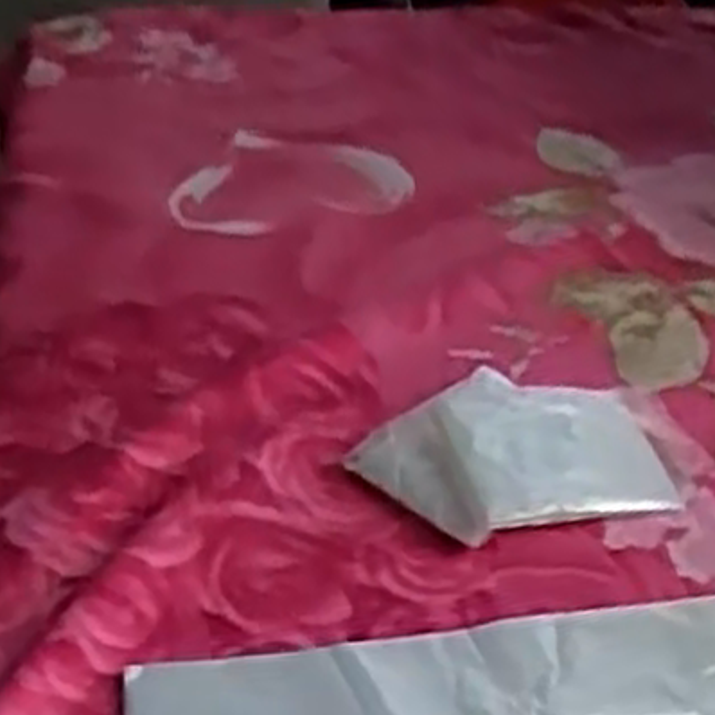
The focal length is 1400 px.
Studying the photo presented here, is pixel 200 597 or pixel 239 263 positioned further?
pixel 239 263

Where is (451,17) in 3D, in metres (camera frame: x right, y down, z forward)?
(0.064, -0.228, 0.959)

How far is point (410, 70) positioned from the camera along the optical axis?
883mm

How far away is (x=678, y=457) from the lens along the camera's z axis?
1.917 feet

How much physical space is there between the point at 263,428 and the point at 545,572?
14.3cm

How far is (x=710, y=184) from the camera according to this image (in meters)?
0.749

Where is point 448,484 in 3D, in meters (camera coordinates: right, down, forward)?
(0.036, 0.050, 0.552)

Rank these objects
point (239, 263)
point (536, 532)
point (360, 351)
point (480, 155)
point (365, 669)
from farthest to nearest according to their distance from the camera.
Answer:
point (480, 155), point (239, 263), point (360, 351), point (536, 532), point (365, 669)

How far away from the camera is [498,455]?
551 mm

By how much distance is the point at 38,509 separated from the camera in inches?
22.30

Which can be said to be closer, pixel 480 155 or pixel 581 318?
pixel 581 318

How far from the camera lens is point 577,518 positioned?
54.9 cm

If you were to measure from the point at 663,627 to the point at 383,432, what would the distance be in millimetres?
147

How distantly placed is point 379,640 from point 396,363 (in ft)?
0.564

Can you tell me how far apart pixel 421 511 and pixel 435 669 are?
8.1 cm

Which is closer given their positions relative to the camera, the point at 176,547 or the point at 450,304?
the point at 176,547

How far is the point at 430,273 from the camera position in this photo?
27.18 inches

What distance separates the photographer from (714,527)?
0.552 m

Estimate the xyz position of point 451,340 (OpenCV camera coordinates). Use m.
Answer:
(0.044, -0.008, 0.651)

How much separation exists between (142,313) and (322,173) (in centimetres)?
17.0

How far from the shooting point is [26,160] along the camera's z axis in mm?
818

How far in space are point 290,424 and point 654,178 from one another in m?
0.272

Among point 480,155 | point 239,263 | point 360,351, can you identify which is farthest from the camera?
point 480,155
